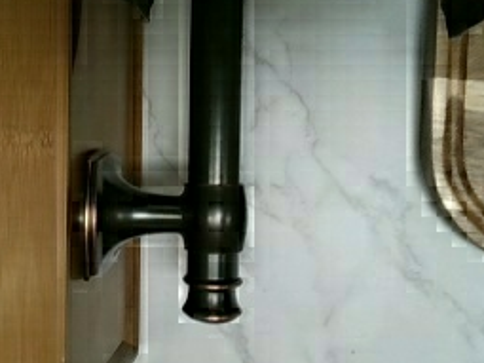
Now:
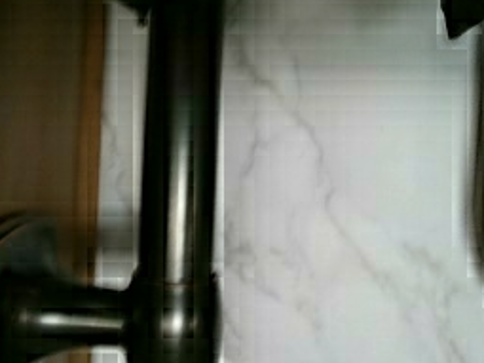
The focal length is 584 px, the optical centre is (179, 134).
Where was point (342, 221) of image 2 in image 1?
[325, 162]
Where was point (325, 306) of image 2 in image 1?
[314, 225]
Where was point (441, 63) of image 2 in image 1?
[394, 48]
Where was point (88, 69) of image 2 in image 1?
[135, 54]
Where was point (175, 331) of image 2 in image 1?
[217, 216]
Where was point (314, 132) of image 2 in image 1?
[302, 97]
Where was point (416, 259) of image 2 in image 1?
[379, 187]
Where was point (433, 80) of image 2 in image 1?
[388, 56]
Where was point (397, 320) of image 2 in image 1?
[367, 232]
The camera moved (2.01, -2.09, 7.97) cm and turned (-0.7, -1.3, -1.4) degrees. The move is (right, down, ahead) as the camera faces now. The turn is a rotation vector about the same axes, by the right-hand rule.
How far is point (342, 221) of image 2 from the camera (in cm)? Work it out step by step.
In image 1: (325, 162)
Lens distortion: small
With the camera's turn undone = (325, 162) rotated by (0.7, 1.3, 1.4) degrees = (338, 159)
Disparity in y = 159 - 221 = -62 px
Pixels from centre = 159 - 134 = 25 px
Depth = (focal length · move down - pixels from centre · move ahead) / disparity = (584 · (-2.09) - 25 · 7.97) / (-62) = (-1220.56 - 199.25) / (-62) = -1419.81 / (-62) = 22.9 cm
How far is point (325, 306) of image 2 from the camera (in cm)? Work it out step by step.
In image 1: (314, 225)
Lens distortion: small
With the camera's turn undone = (314, 225) rotated by (0.7, 1.3, 1.4) degrees = (326, 222)
Disparity in y = 222 - 306 = -84 px
Pixels from centre = 222 - 134 = 88 px
Depth = (focal length · move down - pixels from centre · move ahead) / disparity = (584 · (-2.09) - 88 · 7.97) / (-84) = (-1220.56 - 701.36) / (-84) = -1921.92 / (-84) = 22.9 cm
